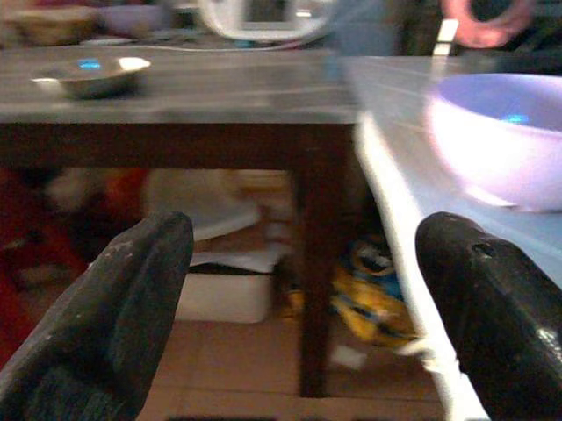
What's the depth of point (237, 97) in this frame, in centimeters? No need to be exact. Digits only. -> 47
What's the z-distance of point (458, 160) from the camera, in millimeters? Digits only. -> 257
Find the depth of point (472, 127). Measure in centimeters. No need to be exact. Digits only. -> 23
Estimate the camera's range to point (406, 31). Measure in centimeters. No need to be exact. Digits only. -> 89
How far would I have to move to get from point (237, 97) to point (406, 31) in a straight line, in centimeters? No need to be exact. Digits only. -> 64
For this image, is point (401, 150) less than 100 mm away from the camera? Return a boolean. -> false
